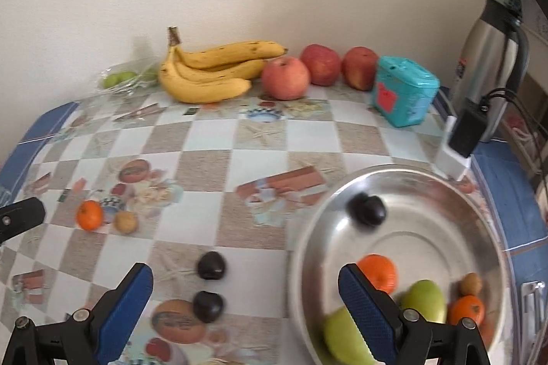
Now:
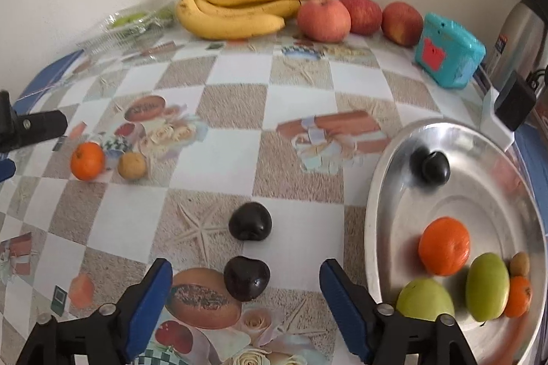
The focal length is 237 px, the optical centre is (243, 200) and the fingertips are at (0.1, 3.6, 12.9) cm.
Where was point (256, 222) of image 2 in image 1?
[213, 266]
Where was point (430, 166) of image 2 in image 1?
[366, 210]
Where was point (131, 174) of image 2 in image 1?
[124, 228]
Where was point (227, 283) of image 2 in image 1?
[195, 310]
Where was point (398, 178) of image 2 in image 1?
[332, 224]
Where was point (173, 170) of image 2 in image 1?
[156, 226]
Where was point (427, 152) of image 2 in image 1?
[363, 198]
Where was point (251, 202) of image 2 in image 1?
[211, 251]
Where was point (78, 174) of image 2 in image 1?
[82, 225]
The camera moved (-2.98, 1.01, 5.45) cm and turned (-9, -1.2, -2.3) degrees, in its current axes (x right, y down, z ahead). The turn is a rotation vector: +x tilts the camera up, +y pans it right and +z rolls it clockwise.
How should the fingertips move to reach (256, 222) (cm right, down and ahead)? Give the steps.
In image 1: (213, 266)
Lens distortion: small
With the camera's turn undone = (213, 266) rotated by (9, 1.2, 2.3) degrees = (217, 226)
Disparity in x = 217 - 256 = -39 px
Pixels from centre = 217 - 243 = -26 px
Depth = (focal length * move right - pixels from centre * move ahead) / disparity = (237 * (-2.98) - (-26) * 5.45) / (-39) = (-706.26 - (-141.7)) / (-39) = -564.56 / (-39) = 14.5 cm
Right of the camera = (x - centre x) * depth / focal length = (256 - 243) * 14.5 / 237 = 0.8 cm
Down from the camera = (y - centre y) * depth / focal length = (222 - 200) * 14.5 / 237 = 1.3 cm
Offset = (right, down, depth) - fingertips = (0.8, 1.3, 14.5) - (0.1, 3.6, 12.9) = (0.7, -2.3, 1.6) cm
If I closed now, would that point be between the fingertips? no
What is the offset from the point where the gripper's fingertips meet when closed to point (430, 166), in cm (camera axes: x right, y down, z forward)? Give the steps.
In image 1: (366, 210)
Lens distortion: too large to triangulate
Depth by eye ≈ 14.3 cm
Right of the camera ≈ 14.8 cm
Down from the camera ≈ -2.7 cm
Offset = (right, down, depth) - fingertips = (14.8, -2.7, 14.3) - (0.1, 3.6, 12.9) = (14.7, -6.3, 1.4) cm
If I closed now, would that point be between the fingertips? no
